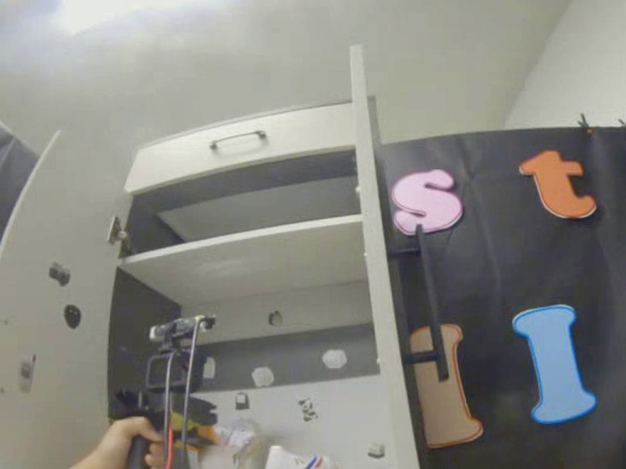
camera-to-surface at (x=349, y=335) distance: 79.8 cm
the surface at (x=225, y=225) observed depth: 94.1 cm
camera proximity the surface at (x=386, y=57) vs the surface at (x=387, y=305): the surface at (x=387, y=305)
proximity winner the surface at (x=197, y=289) vs the surface at (x=570, y=119): the surface at (x=197, y=289)
range to the surface at (x=493, y=128): 269.3 cm
